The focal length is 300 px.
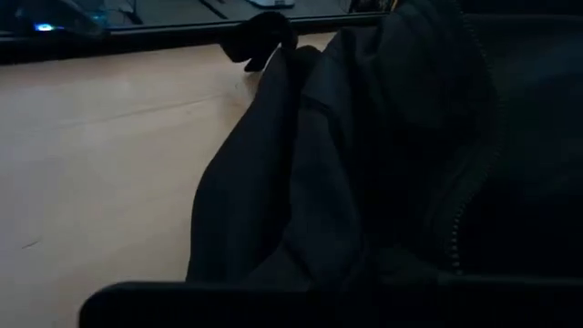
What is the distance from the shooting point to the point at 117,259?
0.477ft

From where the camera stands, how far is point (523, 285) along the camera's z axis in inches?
1.36

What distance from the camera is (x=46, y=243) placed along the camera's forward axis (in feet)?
0.47

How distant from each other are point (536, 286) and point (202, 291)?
3.9cm

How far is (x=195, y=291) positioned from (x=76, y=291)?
0.450ft

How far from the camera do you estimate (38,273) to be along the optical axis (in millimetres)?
134

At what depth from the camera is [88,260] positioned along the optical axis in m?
0.14

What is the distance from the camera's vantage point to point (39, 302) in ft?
0.42

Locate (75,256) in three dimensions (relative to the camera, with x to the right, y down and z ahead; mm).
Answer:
(-107, 44, 142)

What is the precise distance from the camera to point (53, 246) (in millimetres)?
144

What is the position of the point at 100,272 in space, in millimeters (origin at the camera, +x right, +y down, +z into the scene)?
(-92, 51, 140)

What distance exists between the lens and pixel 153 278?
142mm

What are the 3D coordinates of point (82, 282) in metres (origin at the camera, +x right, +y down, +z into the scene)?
(-0.098, 0.054, 0.135)

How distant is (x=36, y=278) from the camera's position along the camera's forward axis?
133 millimetres
